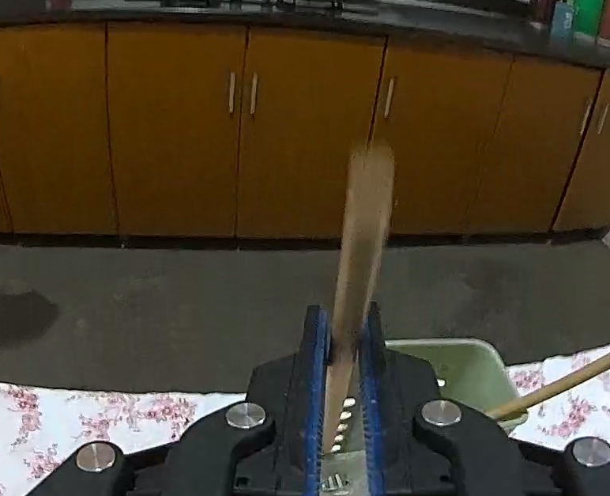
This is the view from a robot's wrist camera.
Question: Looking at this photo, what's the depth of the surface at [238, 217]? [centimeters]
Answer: 151 cm.

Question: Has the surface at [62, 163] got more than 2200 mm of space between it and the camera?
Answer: No.

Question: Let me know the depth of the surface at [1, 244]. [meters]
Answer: 1.45 m.

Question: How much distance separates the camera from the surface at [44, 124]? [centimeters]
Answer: 122 cm.

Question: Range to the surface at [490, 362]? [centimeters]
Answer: 26 cm.

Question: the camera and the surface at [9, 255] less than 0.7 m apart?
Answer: No.

